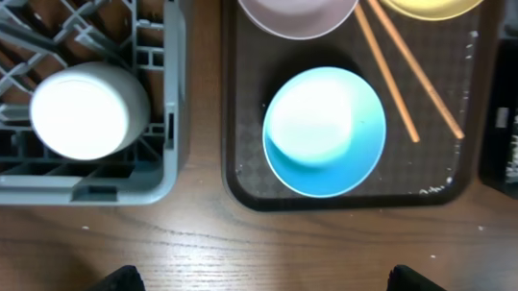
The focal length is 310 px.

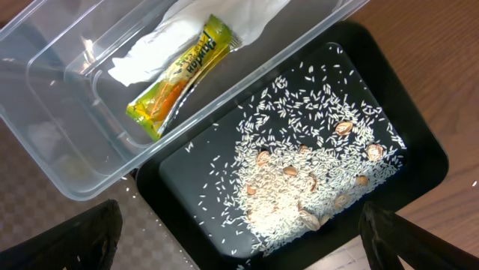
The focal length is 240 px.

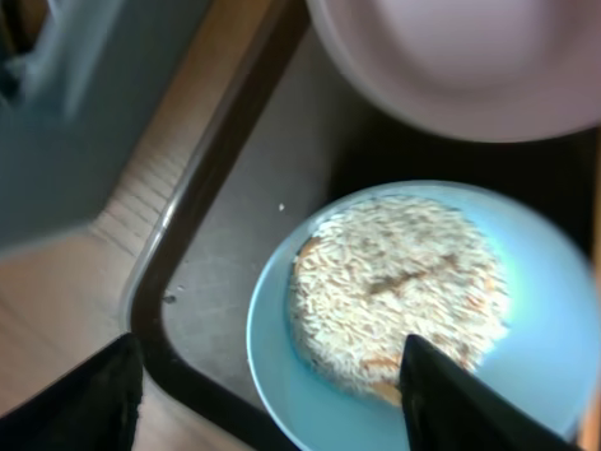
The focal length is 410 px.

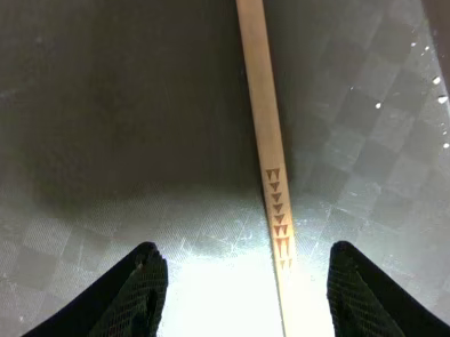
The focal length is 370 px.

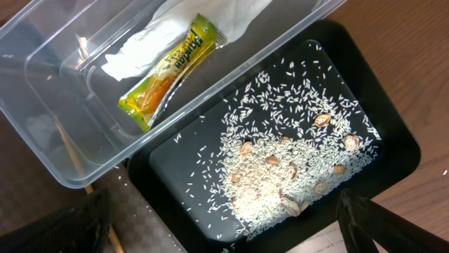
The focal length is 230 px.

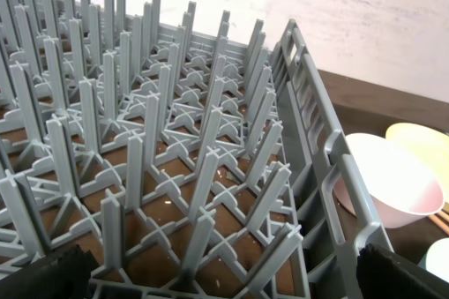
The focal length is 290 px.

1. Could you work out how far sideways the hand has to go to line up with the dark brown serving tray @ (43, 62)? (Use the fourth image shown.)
6 centimeters to the left
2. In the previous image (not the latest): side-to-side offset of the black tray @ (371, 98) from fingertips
16 centimeters to the right
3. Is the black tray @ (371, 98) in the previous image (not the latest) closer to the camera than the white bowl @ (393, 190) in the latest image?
Yes
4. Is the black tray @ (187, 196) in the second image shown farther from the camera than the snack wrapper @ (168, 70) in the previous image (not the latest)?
Yes
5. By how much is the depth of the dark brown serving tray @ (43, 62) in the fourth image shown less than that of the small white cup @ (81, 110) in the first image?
8 centimeters
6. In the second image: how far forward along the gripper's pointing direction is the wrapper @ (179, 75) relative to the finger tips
17 centimeters
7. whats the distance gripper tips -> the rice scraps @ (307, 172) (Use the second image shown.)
20 centimeters
